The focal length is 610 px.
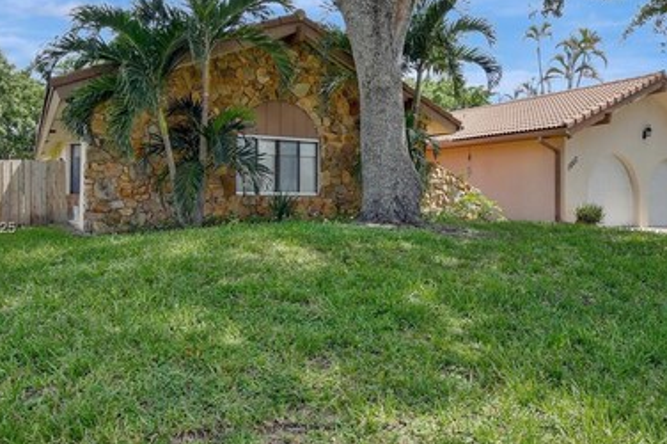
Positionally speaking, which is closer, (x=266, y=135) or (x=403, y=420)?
(x=403, y=420)

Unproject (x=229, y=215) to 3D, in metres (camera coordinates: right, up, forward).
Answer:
(-1.86, 0.11, 11.12)

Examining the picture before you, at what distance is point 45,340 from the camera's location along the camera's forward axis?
353cm

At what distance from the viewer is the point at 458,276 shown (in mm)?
5199

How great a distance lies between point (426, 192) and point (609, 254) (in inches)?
262

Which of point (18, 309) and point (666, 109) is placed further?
point (666, 109)

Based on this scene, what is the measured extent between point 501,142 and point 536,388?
14291 millimetres

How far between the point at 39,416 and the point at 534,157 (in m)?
15.1

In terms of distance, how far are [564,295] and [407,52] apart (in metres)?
7.66

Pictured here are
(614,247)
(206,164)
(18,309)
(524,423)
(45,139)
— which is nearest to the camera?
(524,423)

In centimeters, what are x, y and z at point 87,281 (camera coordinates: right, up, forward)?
(-190, -46, 480)

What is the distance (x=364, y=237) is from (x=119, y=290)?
2856mm

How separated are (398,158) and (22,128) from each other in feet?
85.6

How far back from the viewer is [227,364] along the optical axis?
3207 millimetres

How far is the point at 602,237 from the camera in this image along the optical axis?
8.40m

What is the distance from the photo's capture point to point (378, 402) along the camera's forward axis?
9.46ft

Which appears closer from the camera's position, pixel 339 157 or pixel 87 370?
pixel 87 370

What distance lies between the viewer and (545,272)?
5575 millimetres

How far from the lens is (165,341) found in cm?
347

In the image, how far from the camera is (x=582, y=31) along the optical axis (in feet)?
132

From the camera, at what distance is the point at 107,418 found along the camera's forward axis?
2.67m

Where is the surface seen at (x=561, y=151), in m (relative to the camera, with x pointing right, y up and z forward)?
(5.82, 1.78, 15.33)

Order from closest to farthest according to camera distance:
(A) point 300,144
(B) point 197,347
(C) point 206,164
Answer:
(B) point 197,347 → (C) point 206,164 → (A) point 300,144
